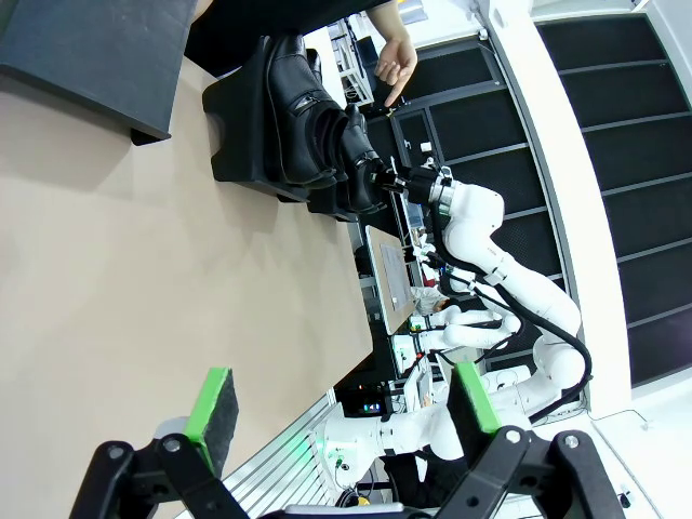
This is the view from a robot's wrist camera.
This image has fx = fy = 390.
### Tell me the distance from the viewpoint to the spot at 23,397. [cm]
Around 21cm.

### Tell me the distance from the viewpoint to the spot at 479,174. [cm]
Around 480cm.

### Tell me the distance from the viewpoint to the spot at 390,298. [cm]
Around 223cm.

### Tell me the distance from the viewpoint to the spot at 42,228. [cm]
Around 26cm.

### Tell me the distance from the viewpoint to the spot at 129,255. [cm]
Around 36cm.

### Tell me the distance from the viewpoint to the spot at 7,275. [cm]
Around 22cm.

